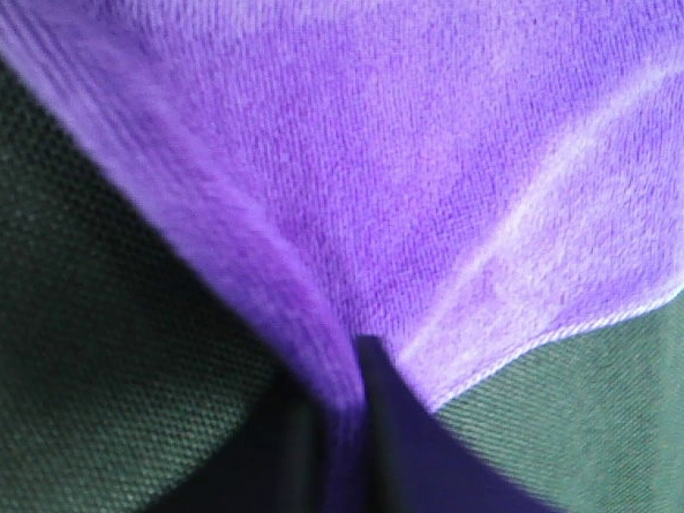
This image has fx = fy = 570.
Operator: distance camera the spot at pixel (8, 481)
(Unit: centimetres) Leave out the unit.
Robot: 10.3
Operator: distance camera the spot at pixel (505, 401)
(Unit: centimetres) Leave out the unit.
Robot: 17.0
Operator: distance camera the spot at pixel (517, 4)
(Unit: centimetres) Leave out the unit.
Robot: 12.5
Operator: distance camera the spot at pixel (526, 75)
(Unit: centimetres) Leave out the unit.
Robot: 13.2
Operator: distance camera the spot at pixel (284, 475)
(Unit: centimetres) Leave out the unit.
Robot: 7.1
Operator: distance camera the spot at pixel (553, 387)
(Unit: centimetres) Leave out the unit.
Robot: 18.0
